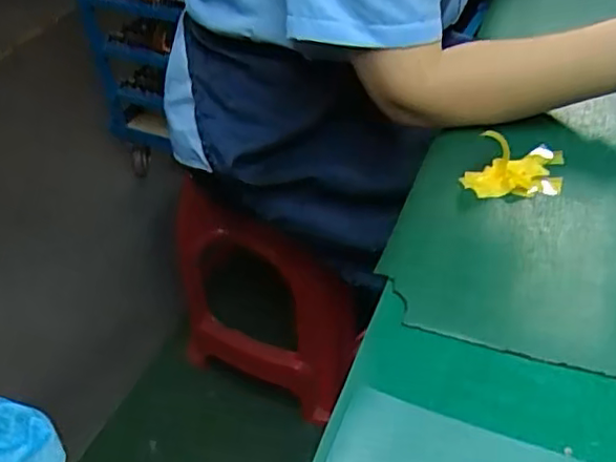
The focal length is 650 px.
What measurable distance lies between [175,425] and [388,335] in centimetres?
103.1

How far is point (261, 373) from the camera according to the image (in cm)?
114.7

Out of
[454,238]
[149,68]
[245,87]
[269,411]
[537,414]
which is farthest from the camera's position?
[149,68]

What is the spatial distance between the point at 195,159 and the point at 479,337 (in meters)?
0.490

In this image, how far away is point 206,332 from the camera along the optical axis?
1.202m

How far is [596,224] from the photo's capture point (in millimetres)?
515

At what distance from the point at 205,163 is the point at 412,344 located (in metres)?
0.459

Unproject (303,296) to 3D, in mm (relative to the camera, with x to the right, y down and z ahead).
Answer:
(-7, 102, 1017)

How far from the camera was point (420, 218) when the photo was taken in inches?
21.05

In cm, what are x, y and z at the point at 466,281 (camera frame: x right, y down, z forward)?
(11.5, 3.7, 47.9)

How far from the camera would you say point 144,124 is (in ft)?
5.421

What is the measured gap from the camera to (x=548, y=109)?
598 mm

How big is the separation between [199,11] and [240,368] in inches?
25.59

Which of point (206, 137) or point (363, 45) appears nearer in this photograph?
point (363, 45)

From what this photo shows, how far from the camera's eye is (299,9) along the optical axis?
59.5 centimetres

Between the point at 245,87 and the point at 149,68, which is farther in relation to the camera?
the point at 149,68

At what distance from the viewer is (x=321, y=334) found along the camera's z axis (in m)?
1.056

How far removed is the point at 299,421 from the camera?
120.7 centimetres

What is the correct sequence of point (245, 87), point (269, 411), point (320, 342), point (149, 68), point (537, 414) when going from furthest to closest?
point (149, 68) → point (269, 411) → point (320, 342) → point (245, 87) → point (537, 414)

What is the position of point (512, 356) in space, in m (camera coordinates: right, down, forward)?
(0.133, 0.082, 0.428)

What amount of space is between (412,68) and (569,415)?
0.329 metres

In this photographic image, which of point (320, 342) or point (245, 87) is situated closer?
point (245, 87)

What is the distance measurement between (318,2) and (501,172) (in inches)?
8.67
